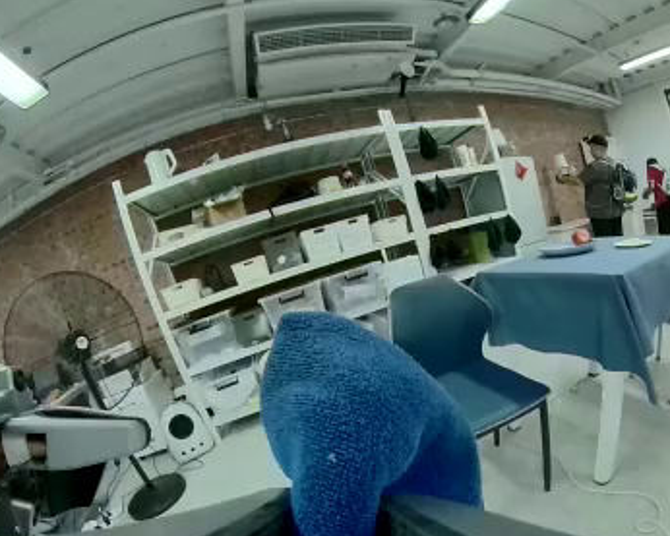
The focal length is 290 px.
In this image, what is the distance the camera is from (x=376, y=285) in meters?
2.061

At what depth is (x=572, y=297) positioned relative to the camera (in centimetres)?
74.0

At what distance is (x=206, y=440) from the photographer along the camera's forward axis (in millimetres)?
1670

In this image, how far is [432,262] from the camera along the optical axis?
2209 millimetres

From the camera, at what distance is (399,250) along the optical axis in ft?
8.797

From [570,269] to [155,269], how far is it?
2648 mm

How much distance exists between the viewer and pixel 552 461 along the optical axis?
2.701 feet

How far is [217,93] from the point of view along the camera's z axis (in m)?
2.486

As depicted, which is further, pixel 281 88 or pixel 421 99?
pixel 421 99

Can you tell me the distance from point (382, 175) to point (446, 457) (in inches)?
114.43

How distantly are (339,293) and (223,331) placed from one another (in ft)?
2.740

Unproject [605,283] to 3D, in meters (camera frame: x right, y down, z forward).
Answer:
(0.711, 0.002, 0.620)

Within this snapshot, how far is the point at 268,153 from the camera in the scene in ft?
6.552

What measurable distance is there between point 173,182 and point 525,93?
419.4cm

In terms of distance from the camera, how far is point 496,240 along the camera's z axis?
242.2 centimetres

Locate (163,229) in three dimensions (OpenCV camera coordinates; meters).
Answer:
(-1.417, -0.372, 2.294)

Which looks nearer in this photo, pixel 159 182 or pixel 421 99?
pixel 159 182

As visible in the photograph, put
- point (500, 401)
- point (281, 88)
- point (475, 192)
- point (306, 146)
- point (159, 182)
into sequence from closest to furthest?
1. point (500, 401)
2. point (159, 182)
3. point (306, 146)
4. point (281, 88)
5. point (475, 192)

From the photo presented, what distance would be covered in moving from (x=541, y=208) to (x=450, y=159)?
1.015 metres

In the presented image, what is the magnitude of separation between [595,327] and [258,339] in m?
1.795

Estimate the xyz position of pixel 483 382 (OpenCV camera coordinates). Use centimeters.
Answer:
(53.3, 38.6, 91.7)

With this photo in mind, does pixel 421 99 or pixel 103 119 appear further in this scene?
pixel 421 99

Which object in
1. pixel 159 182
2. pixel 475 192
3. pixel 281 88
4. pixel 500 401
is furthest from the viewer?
pixel 475 192
